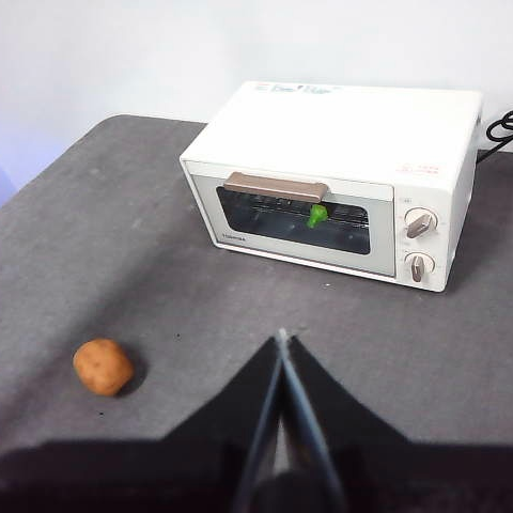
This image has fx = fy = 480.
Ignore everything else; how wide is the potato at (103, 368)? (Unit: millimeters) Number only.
80
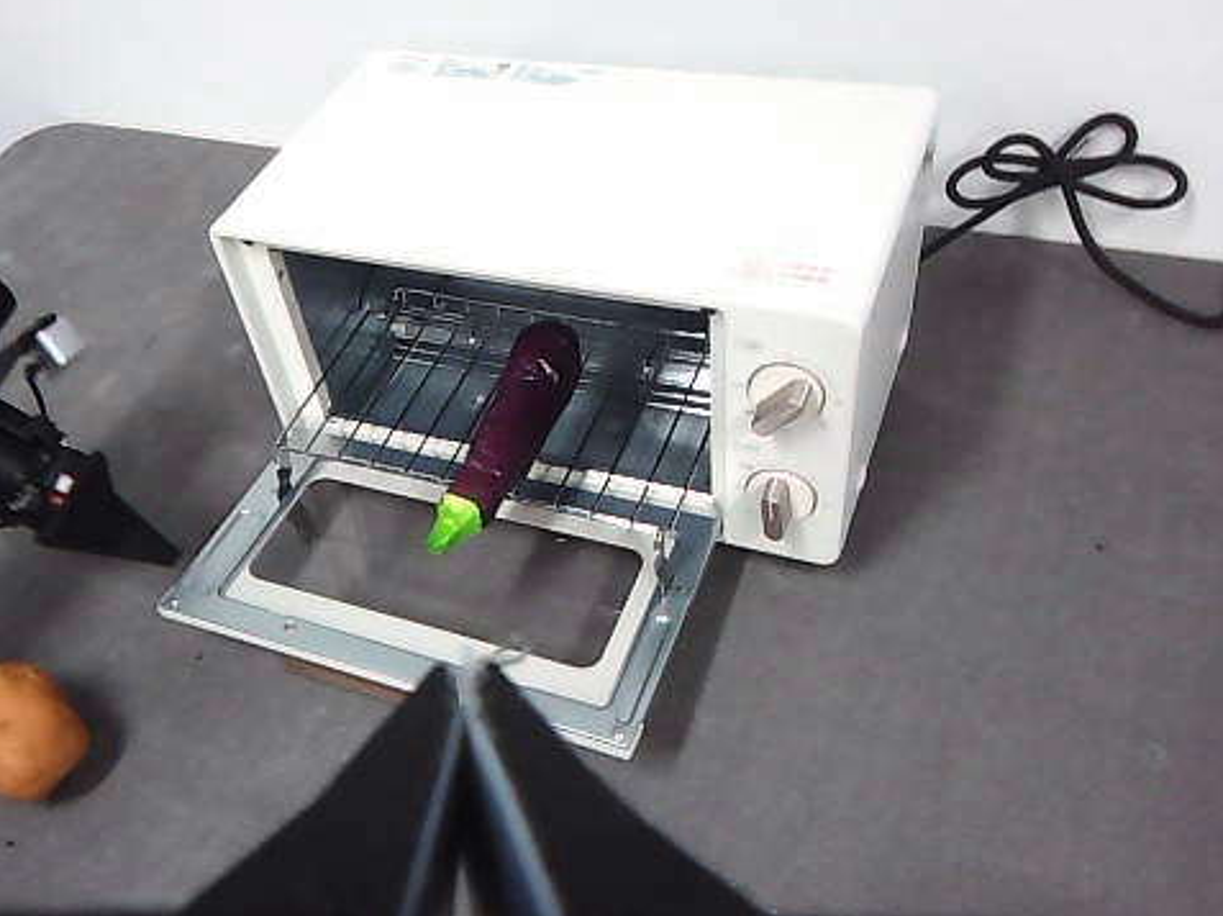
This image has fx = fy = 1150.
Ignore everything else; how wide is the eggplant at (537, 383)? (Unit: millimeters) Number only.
38
